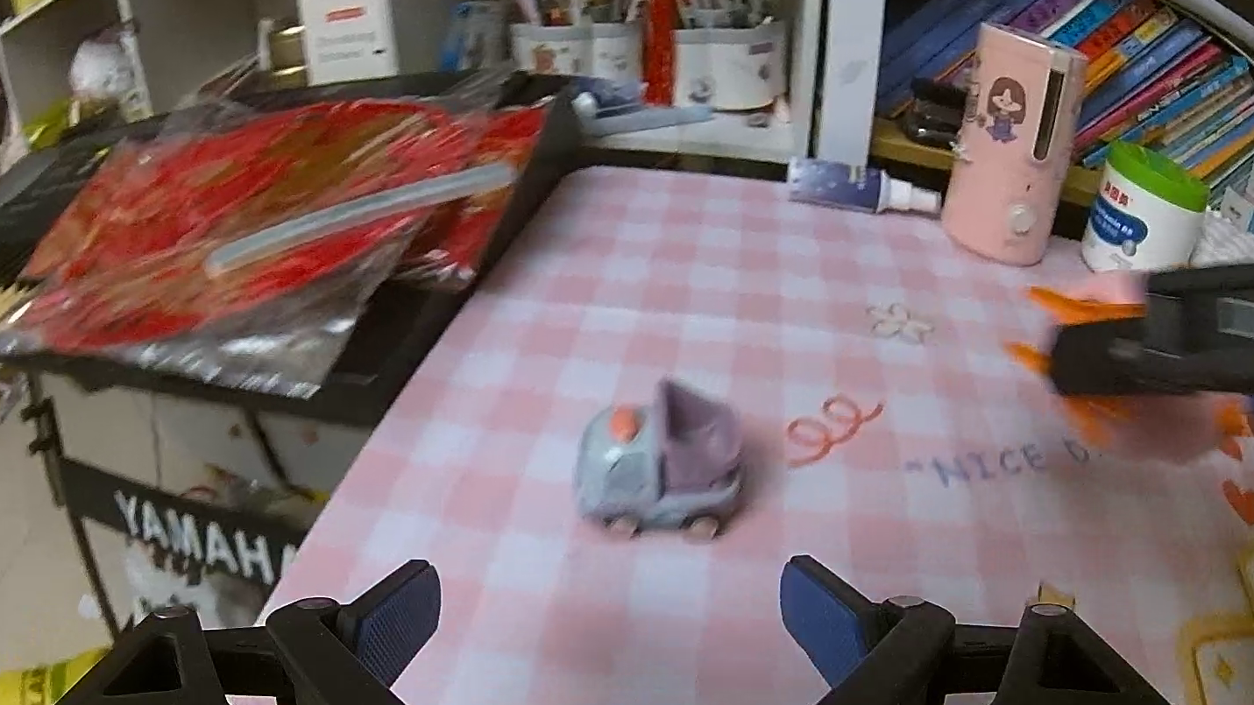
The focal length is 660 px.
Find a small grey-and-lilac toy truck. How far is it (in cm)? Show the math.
Position in the image: (662, 464)
Endpoints: (578, 453), (741, 462)
Span in the image = √((741 - 578)² + (462 - 453)²) = 163 px
Real span ≈ 5.8 cm
Depth = focal length · real span / span in the image = 660 · 5.8 / 163 = 23.5 cm
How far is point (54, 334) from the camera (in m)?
0.275
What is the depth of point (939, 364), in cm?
31.7
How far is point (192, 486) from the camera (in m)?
1.114
